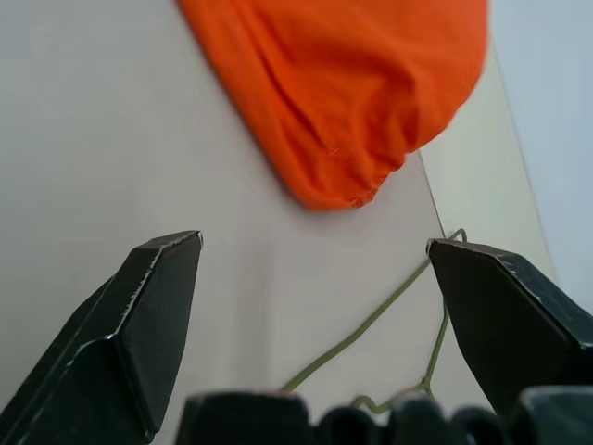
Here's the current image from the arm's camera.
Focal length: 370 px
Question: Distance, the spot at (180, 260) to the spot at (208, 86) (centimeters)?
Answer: 14.0

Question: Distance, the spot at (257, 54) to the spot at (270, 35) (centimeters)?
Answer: 1.4

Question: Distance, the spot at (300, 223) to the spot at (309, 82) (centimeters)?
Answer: 8.5

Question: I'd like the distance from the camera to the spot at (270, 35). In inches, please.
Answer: 7.7

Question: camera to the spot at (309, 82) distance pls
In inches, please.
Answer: 8.0

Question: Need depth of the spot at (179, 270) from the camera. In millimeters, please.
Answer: 84

